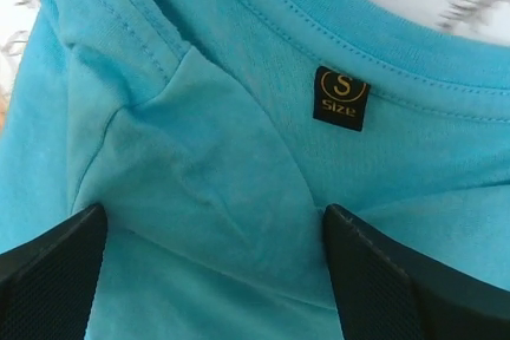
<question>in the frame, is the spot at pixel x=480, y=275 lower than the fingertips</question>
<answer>Yes.</answer>
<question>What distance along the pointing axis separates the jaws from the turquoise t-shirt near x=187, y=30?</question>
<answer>Around 4.0cm.</answer>
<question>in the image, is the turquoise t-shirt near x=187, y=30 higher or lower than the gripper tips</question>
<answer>Higher.</answer>
